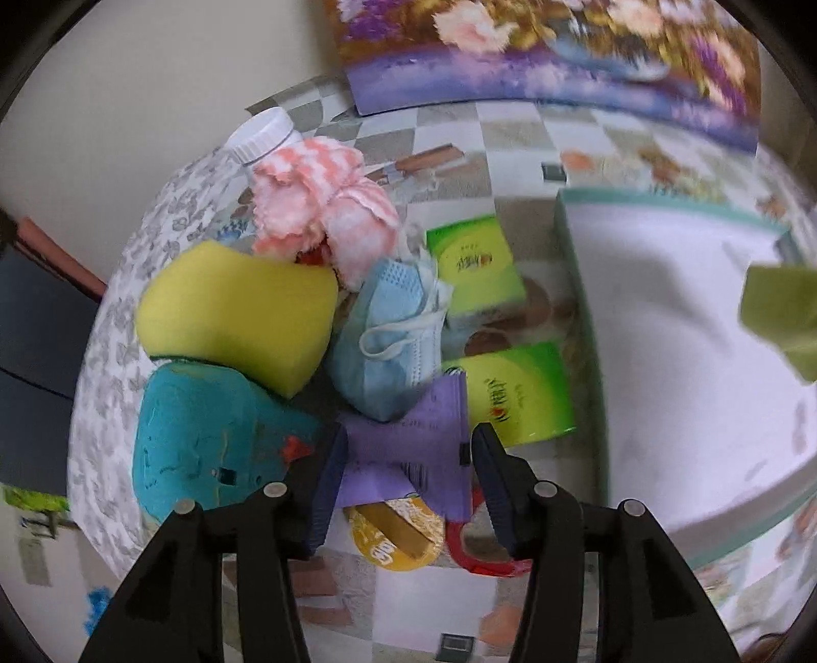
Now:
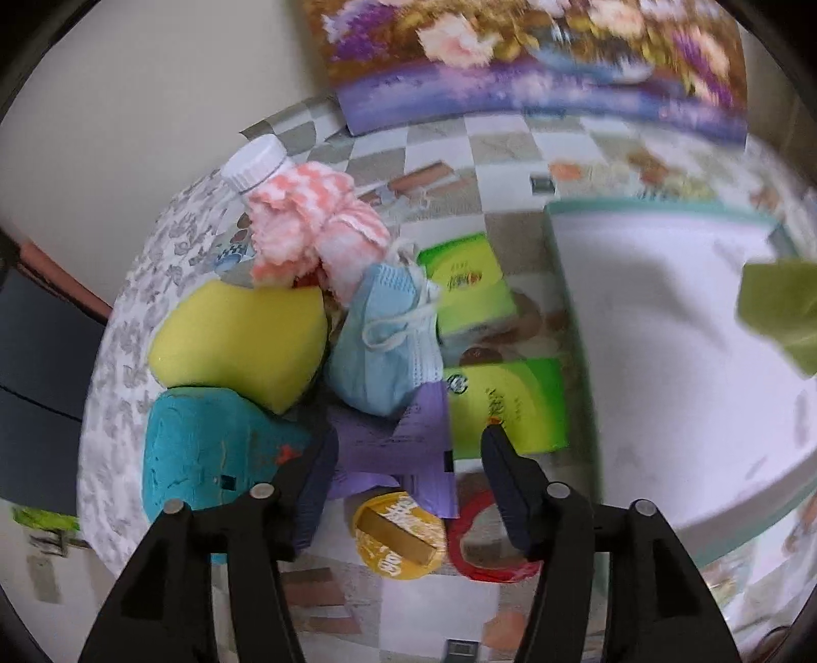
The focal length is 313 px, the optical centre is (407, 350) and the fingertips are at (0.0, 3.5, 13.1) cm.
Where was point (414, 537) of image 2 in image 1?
[412, 527]
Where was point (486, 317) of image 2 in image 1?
[495, 301]
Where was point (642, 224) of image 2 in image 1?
[652, 220]
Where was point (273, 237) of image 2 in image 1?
[277, 210]
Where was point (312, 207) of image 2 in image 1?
[320, 180]
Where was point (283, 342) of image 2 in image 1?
[286, 318]
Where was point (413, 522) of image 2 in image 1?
[413, 511]
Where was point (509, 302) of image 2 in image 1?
[519, 287]
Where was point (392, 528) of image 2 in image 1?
[391, 513]
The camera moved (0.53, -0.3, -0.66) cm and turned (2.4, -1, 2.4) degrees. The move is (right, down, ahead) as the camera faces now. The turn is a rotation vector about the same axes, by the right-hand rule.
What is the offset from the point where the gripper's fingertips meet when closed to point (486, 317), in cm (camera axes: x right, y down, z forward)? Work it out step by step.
In image 1: (495, 301)
Lens distortion: small
Corrected for the turn = (495, 301) rotated by (-2.4, 1, -2.4) degrees = (499, 310)
Disparity in x = 499 - 486 = 13 px
Pixels from centre = 499 - 407 = 92 px
Depth = (focal length * move right - pixels from centre * move ahead) / disparity = (313 * 0.53 - 92 * (-0.66)) / 13 = (165.89 - (-60.72)) / 13 = 226.61 / 13 = 17.4 cm
Right of the camera: about 4.6 cm
Down from the camera: about -1.9 cm
Offset = (right, down, depth) - fingertips = (4.6, -1.9, 17.4) - (0.0, 3.5, 13.1) = (4.6, -5.4, 4.3) cm
Between the fingers? no
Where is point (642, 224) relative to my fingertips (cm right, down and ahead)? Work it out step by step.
In image 1: (652, 220)
Lens distortion: too large to triangulate
Depth by eye: about 17.2 cm
Right of the camera: about 17.6 cm
Down from the camera: about -9.5 cm
Offset = (right, down, depth) - fingertips = (17.6, -9.5, 17.2) - (0.0, 3.5, 13.1) = (17.6, -13.0, 4.1) cm
Between the fingers? no
